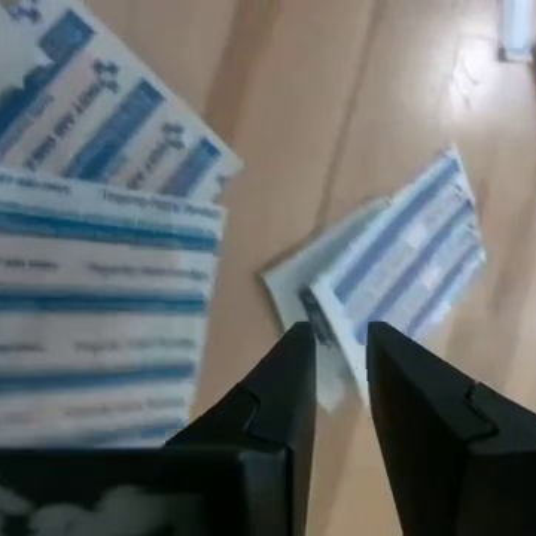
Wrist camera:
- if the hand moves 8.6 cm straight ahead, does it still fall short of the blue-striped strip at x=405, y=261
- No
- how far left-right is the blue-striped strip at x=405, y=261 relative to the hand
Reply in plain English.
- The sideways correction needed to align the end effector with the blue-striped strip at x=405, y=261 is 2.4 cm to the right.
